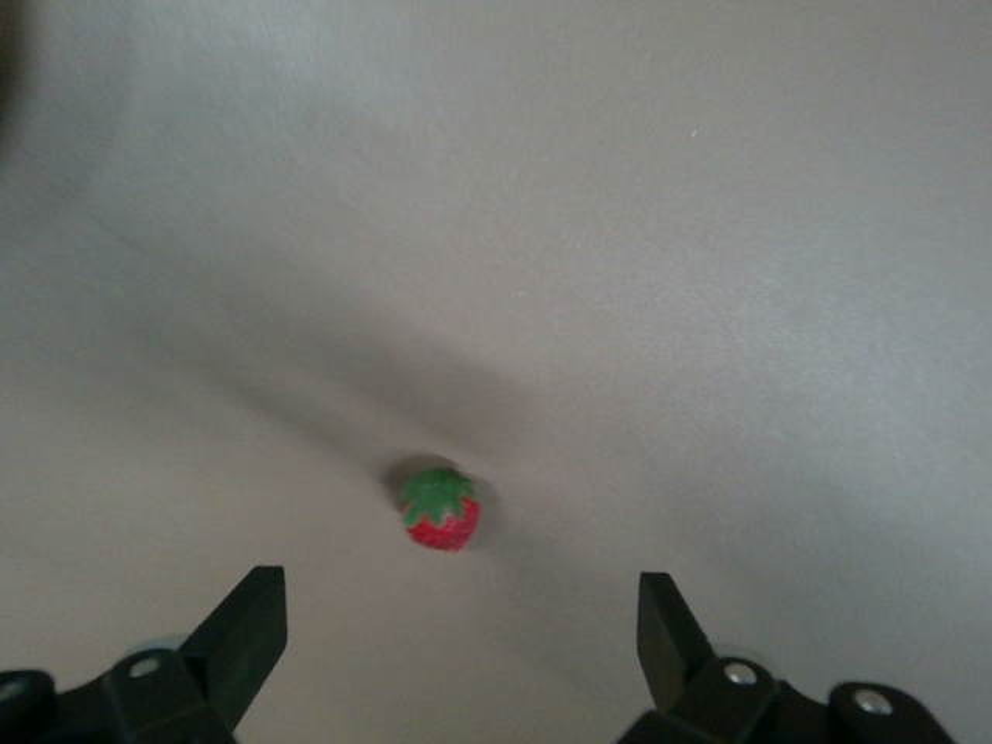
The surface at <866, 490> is 0 in above the work surface.
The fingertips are 3 in off the work surface.
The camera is 9 in above the work surface.
